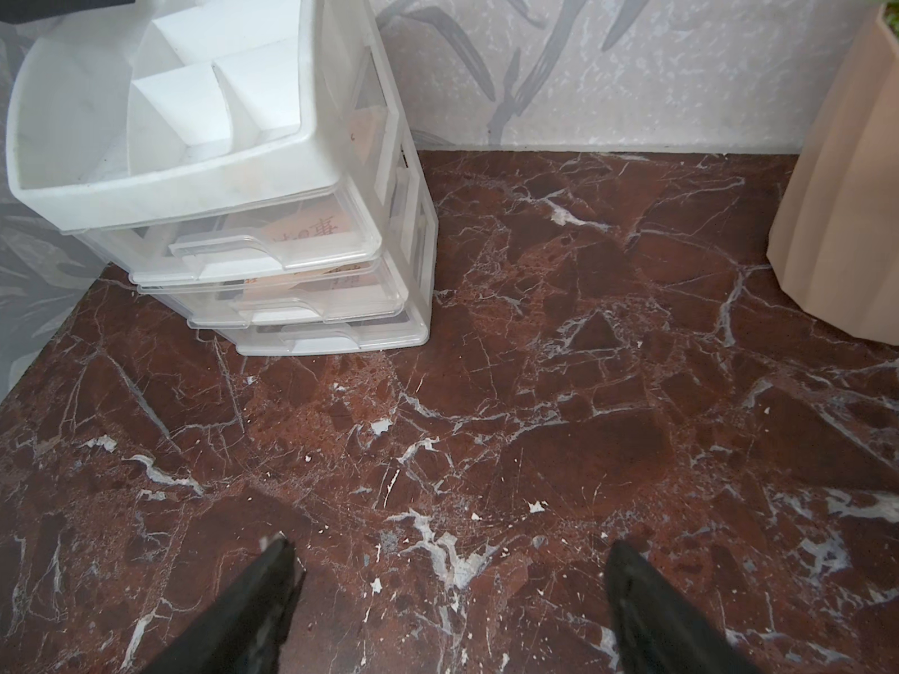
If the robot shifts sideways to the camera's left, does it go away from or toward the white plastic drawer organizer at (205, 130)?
toward

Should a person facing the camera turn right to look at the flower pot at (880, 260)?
no

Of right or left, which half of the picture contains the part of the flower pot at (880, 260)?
right

